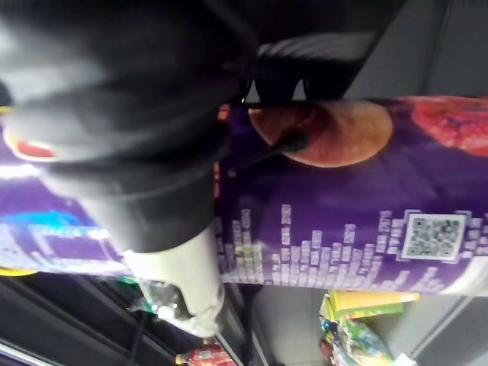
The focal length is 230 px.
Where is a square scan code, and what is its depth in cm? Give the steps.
Pixel: (435, 237)
Edge pixels: (406, 234), (463, 238)
Apparent size = sqrt((463 - 406)**2 + (238 - 234)**2) = 57 px
True size ~ 1.7 cm
Depth = focal length * true size / apparent size = 230 * 1.7 / 57 = 6.9 cm
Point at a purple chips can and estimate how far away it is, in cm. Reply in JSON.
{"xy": [343, 191], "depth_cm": 7.4}
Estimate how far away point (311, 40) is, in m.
0.066
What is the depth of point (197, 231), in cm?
6.7
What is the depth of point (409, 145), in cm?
7.4
